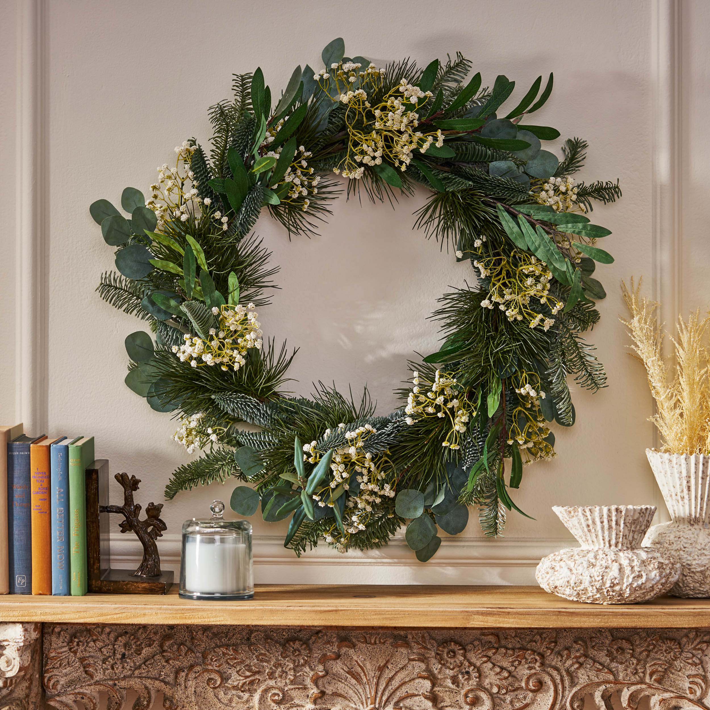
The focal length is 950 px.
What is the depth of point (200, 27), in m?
1.366
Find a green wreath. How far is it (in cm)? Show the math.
Pixel: (477, 326)
Edges: (172, 496), (551, 77)
Apparent size = sqrt((551 - 172)**2 + (496 - 77)**2) = 565 px
Physical size ~ 76.2 cm
Depth = focal length * physical size / apparent size = 950 * 76.2 / 565 = 128.1 cm
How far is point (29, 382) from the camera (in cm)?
133.0
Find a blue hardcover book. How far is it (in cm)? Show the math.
Pixel: (20, 514)
Edges: (18, 437), (20, 593)
Apparent size = sqrt((20 - 18)**2 + (593 - 437)**2) = 156 px
Physical size ~ 19.9 cm
Depth = focal length * physical size / apparent size = 950 * 19.9 / 156 = 121.2 cm
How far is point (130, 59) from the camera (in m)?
1.362
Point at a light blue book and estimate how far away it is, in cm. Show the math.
Pixel: (60, 515)
Edges: (60, 595), (61, 439)
Apparent size = sqrt((61 - 60)**2 + (595 - 439)**2) = 156 px
Physical size ~ 19.8 cm
Depth = focal length * physical size / apparent size = 950 * 19.8 / 156 = 120.6 cm
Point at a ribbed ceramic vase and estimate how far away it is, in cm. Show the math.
Pixel: (608, 558)
Edges: (544, 558), (679, 565)
Apparent size = sqrt((679 - 544)**2 + (565 - 558)**2) = 135 px
Physical size ~ 16.7 cm
Depth = focal length * physical size / apparent size = 950 * 16.7 / 135 = 117.5 cm
